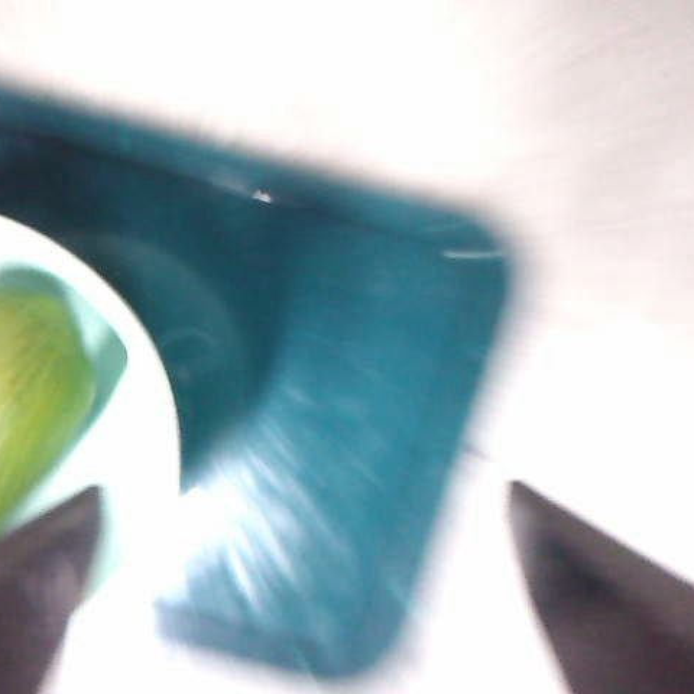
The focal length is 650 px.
[request] If the end effector travels 20 cm straight along where it's pointed, does it stop short of the dark tray at (317, 311)?
[reply] no
[request] How much lateral travel brings the tool tip in line with the dark tray at (317, 311) in cm?
[reply] 0.3 cm to the right
[request] Which way, up or down in the wrist camera picture, should the jaws move so they point straight at the dark tray at (317, 311)?
[reply] up
